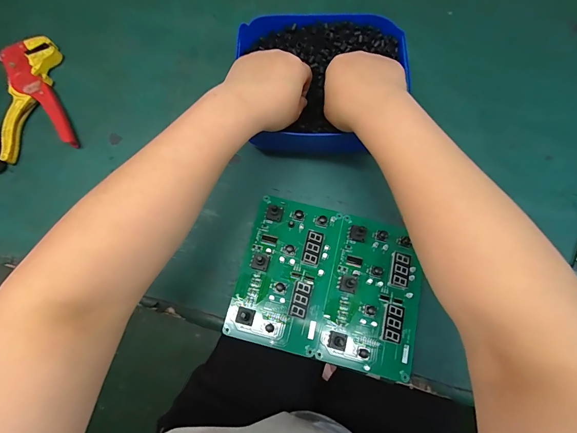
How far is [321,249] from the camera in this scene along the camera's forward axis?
37.0 centimetres

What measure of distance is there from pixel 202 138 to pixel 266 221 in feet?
0.495

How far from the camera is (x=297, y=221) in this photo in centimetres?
38.7

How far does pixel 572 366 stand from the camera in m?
0.172

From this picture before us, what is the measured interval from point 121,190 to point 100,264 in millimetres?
53

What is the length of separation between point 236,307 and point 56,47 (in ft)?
1.417

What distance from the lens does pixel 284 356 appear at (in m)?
0.466

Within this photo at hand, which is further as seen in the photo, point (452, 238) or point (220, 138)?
point (220, 138)

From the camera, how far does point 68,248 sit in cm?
22.0

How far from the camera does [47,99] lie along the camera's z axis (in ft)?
1.417

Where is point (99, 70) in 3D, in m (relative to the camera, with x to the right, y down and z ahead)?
(-0.264, -0.205, 0.461)

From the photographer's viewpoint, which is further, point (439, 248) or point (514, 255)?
point (439, 248)

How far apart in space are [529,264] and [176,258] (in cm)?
34.6

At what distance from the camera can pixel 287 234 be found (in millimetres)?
385

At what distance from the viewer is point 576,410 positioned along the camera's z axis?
0.164m

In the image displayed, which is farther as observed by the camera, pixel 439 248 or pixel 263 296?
pixel 263 296

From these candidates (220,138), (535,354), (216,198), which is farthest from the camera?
(216,198)

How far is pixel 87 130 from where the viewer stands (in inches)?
17.07

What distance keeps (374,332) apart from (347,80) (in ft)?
0.843

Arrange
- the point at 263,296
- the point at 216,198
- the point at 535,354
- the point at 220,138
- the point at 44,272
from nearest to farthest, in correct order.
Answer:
the point at 535,354 < the point at 44,272 < the point at 220,138 < the point at 263,296 < the point at 216,198

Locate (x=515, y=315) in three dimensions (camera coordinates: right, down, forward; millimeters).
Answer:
(129, 56, 183)

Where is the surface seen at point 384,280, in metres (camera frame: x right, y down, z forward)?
(0.109, 0.073, 0.368)

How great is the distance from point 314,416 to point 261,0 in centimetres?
58.9
